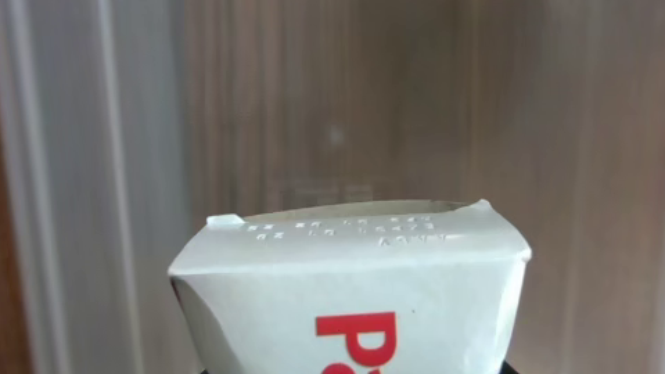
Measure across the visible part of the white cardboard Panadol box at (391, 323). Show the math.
Actual span ≈ 4.9 cm
Edge pixels: (189, 323), (513, 323)
Span in pixels = 513 - 189 = 324 px
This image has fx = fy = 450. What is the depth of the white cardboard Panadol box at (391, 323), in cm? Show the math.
Depth = focal length × actual span / span in pixels = 450 × 4.9 / 324 = 6.8 cm
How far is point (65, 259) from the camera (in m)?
0.167
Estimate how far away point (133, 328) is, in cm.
17.6
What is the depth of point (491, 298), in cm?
6.7
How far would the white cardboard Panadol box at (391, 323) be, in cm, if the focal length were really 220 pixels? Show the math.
Depth = focal length × actual span / span in pixels = 220 × 4.9 / 324 = 3.3 cm
